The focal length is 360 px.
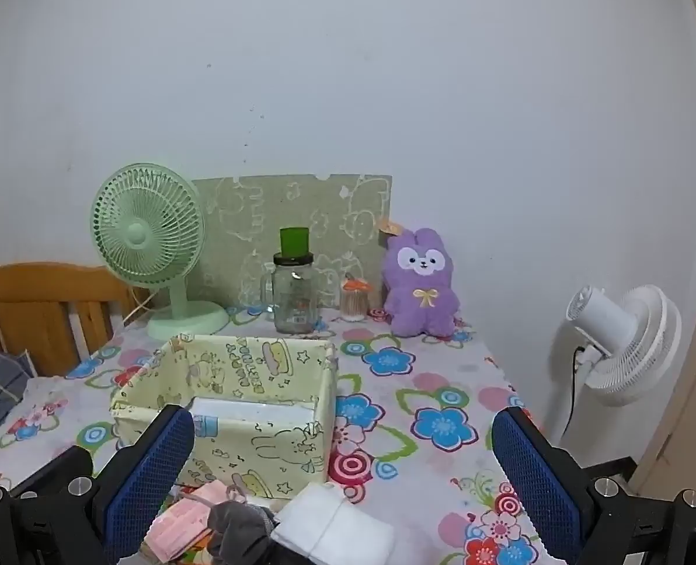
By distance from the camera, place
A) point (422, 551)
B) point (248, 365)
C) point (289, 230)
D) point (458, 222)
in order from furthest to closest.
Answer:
point (458, 222) > point (289, 230) > point (248, 365) > point (422, 551)

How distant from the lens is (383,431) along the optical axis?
0.39 meters

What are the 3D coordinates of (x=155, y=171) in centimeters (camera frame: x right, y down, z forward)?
(-30.0, -18.0, 49.0)

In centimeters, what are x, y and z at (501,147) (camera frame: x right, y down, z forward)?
(32.9, -29.3, 68.6)

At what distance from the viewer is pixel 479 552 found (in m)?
0.22

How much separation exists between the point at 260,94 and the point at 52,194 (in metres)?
0.61

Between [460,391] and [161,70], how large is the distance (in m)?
0.87

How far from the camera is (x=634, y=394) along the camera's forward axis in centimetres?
53.3

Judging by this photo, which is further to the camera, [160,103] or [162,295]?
[162,295]

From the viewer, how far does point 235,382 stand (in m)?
0.41

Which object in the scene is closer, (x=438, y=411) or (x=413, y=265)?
(x=438, y=411)

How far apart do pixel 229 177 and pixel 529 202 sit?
65.3cm

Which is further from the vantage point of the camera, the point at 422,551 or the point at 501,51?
the point at 501,51

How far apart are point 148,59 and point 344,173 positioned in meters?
0.54

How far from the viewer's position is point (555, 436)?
0.90 m

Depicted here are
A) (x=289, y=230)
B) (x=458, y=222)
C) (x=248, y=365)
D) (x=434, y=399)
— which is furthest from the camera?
(x=458, y=222)

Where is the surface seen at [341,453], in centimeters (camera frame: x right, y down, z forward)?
(-0.6, 18.2, 35.3)

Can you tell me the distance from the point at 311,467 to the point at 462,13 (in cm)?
86.2

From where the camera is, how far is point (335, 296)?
0.78 meters

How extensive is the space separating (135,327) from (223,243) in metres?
0.26

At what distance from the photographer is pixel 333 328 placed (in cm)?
66.9

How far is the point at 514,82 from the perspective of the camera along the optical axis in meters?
0.64

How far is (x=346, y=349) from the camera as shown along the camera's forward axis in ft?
1.92
